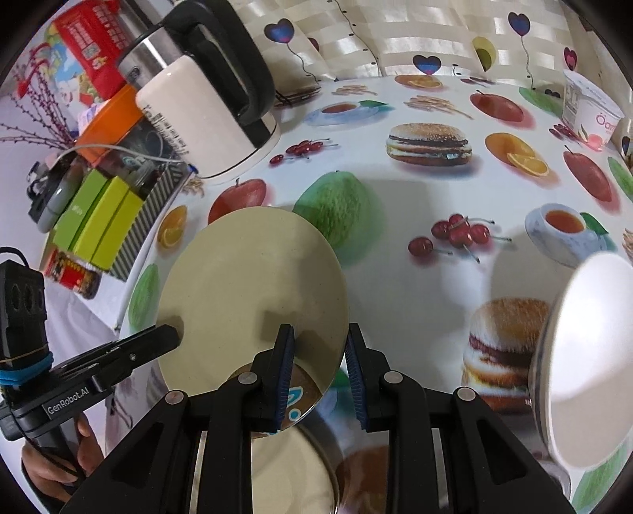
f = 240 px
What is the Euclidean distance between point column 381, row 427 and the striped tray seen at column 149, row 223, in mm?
The segment joining point column 381, row 427 and the striped tray seen at column 149, row 223 has a length of 428 mm.
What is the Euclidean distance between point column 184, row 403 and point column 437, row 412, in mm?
The segment joining point column 184, row 403 and point column 437, row 412 has a length of 83 mm.
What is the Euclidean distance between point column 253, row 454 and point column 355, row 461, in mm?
The segment joining point column 253, row 454 and point column 355, row 461 has a length of 76 mm.
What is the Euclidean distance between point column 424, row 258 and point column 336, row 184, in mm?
The segment joining point column 424, row 258 and point column 336, row 184 has a length of 113 mm.
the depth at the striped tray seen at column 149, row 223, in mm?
The distance between the lens and the striped tray seen at column 149, row 223 is 337 mm.
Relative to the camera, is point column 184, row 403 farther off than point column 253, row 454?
no
